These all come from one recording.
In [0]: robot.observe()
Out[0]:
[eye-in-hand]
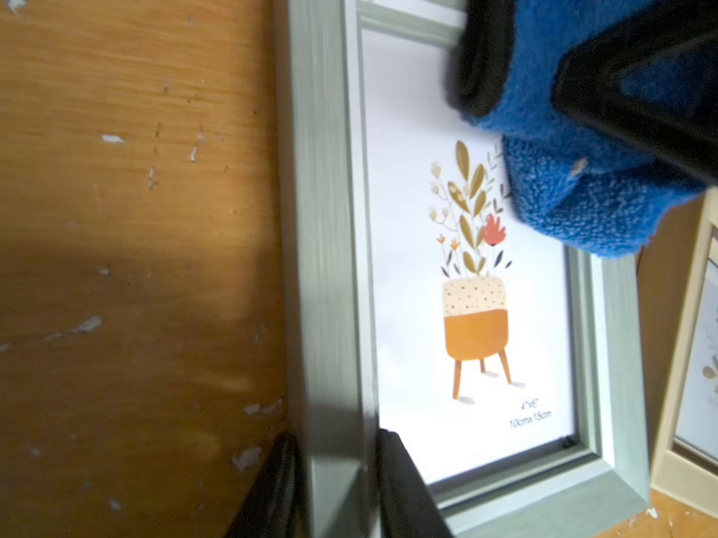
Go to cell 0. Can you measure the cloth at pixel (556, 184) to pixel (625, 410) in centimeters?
10 centimetres
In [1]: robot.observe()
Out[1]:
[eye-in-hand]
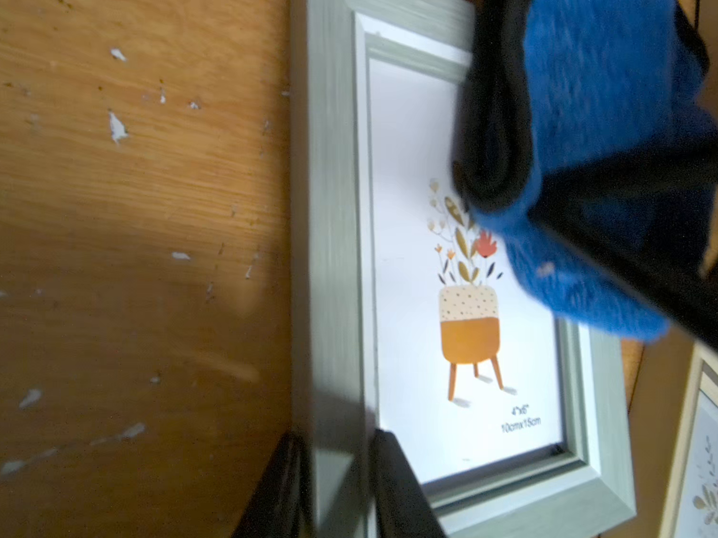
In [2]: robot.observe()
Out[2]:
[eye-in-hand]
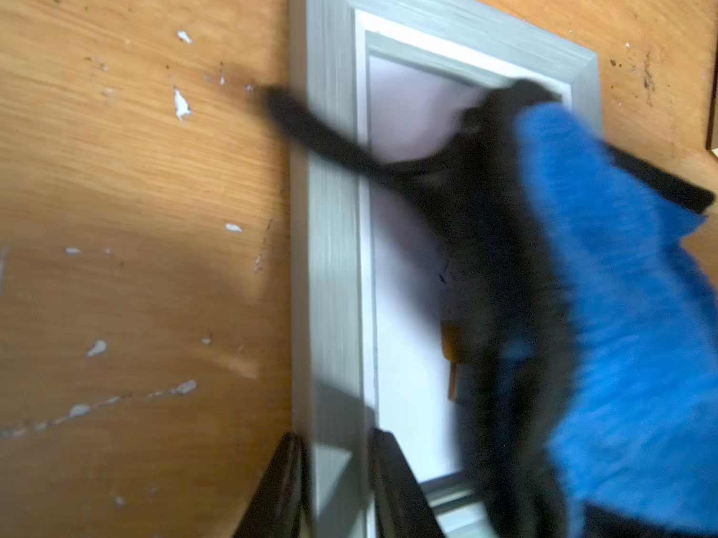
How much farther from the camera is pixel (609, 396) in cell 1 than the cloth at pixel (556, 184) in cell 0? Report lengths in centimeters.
3 centimetres
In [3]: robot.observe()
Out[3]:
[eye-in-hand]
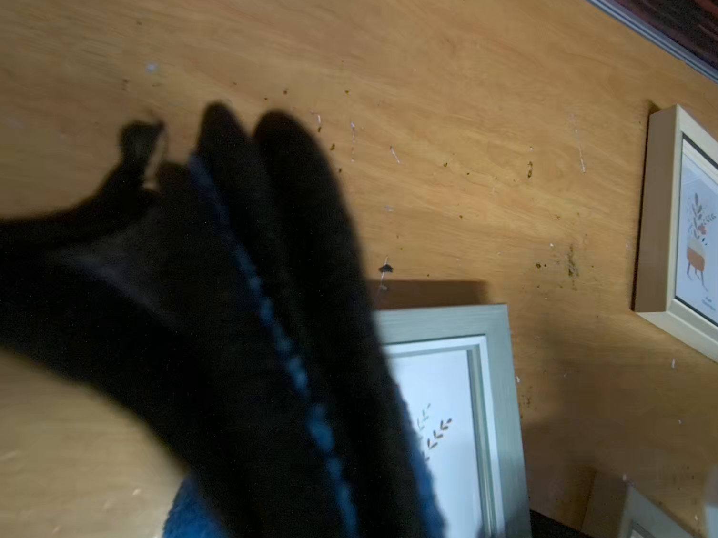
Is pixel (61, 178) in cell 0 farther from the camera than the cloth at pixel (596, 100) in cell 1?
no
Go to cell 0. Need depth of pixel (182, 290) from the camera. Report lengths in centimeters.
9 centimetres
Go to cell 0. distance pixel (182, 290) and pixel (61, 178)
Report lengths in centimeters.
4 centimetres
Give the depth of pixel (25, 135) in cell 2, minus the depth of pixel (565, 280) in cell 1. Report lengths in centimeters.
-5 centimetres
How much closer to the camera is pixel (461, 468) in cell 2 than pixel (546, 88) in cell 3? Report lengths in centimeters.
15 centimetres
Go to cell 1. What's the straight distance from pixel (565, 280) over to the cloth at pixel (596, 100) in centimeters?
6 centimetres
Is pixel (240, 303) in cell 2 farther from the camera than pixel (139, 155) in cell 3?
no
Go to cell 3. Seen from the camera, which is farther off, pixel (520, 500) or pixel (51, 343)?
pixel (520, 500)
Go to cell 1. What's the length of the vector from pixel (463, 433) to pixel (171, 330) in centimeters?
10 centimetres
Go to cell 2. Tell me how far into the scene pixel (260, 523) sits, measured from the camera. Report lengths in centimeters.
6 centimetres
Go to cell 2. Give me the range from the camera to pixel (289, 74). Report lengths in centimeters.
11 centimetres
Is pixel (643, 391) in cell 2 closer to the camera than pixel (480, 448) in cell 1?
yes
